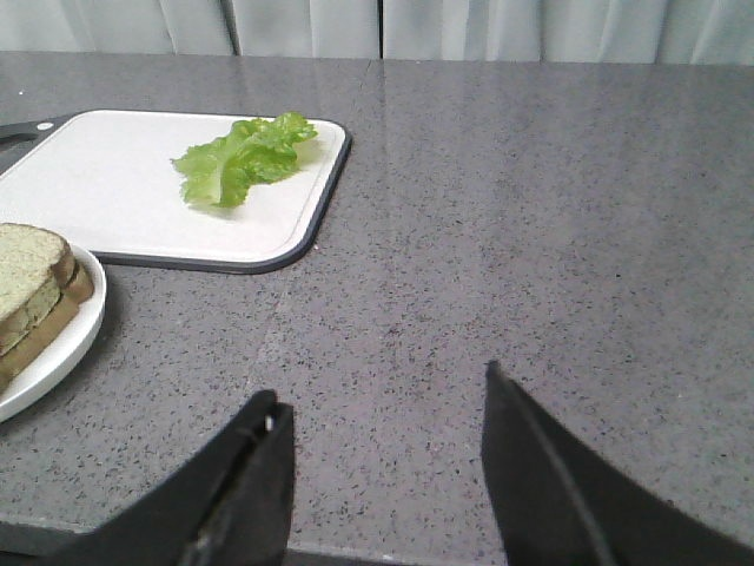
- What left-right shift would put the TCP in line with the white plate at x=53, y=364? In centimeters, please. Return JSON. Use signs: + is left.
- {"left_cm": 20.0}
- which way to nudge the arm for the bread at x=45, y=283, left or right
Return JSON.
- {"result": "left"}
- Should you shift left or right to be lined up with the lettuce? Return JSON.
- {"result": "left"}
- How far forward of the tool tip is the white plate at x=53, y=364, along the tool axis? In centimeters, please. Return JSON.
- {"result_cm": 21.5}
